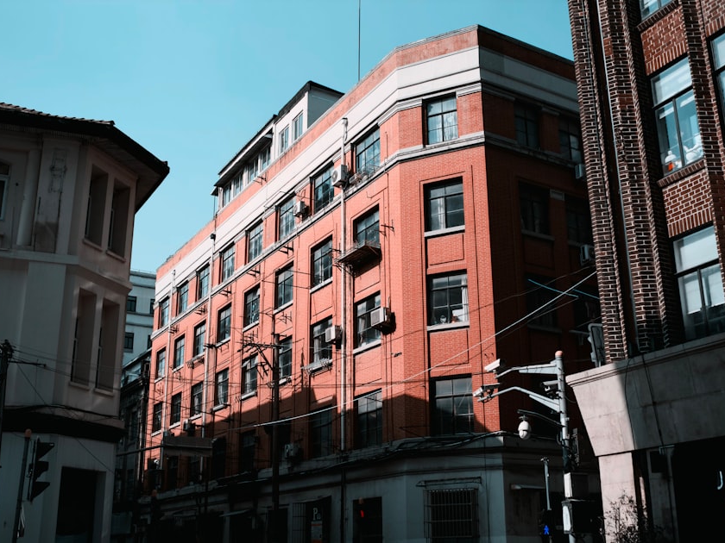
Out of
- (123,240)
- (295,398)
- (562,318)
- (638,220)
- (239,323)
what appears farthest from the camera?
(239,323)

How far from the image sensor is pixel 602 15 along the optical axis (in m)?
19.5

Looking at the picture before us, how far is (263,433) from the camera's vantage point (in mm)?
40890

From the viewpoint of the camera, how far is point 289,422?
3864 cm

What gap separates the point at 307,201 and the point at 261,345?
27.8ft

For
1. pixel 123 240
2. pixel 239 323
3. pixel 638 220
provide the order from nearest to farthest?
pixel 638 220
pixel 123 240
pixel 239 323

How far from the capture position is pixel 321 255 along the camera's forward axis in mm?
38475

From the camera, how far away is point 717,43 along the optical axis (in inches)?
655

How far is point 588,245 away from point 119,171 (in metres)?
18.1

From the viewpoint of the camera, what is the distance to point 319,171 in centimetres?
3963

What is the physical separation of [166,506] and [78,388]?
30150mm

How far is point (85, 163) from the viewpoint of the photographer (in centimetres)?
2451

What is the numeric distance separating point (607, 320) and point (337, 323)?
61.5 ft

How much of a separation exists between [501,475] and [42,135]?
59.1ft

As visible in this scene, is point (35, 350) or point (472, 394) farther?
point (472, 394)

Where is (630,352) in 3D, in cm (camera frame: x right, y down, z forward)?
(550, 166, 1705)

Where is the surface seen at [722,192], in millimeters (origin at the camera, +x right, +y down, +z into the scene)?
(6929, -1519, 15963)

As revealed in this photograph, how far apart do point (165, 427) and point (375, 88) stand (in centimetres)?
2893

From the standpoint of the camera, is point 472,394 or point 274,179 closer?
point 472,394

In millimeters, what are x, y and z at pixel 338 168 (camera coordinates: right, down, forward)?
(-1051, -4568, 36816)

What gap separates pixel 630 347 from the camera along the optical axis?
17061 millimetres

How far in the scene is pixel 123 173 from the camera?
26446mm
